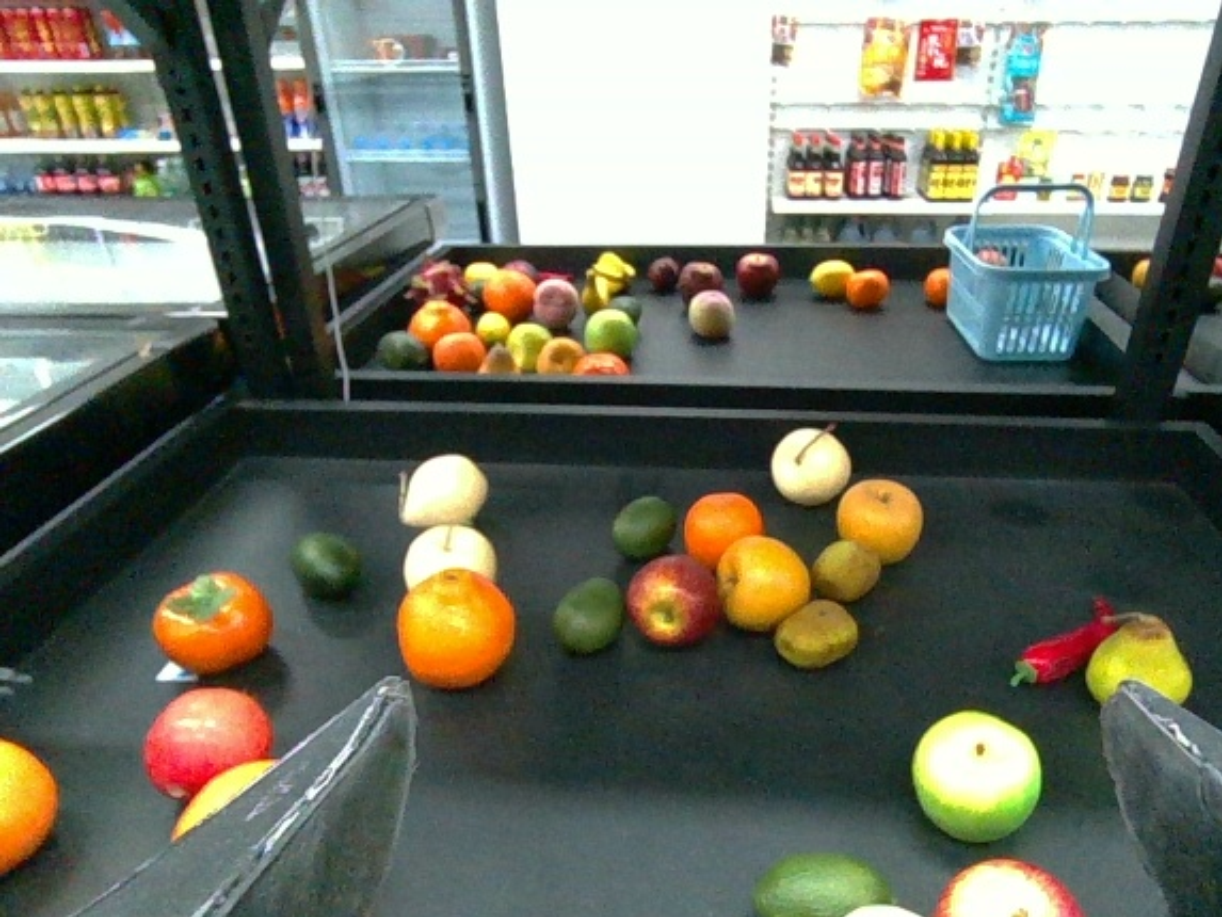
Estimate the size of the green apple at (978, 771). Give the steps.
Real span ≈ 8.4 cm
Edge pixels: (948, 831), (1004, 721)
Span in the image = √((1004 - 948)² + (831 - 721)²) = 123 px
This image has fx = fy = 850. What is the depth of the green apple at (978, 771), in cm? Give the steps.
Depth = focal length · real span / span in the image = 850 · 8.4 / 123 = 58.0 cm
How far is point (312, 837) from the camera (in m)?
0.077
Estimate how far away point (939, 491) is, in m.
1.003
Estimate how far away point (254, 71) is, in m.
0.918
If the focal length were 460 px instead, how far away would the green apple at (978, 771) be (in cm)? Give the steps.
Depth = focal length · real span / span in the image = 460 · 8.4 / 123 = 31.4 cm
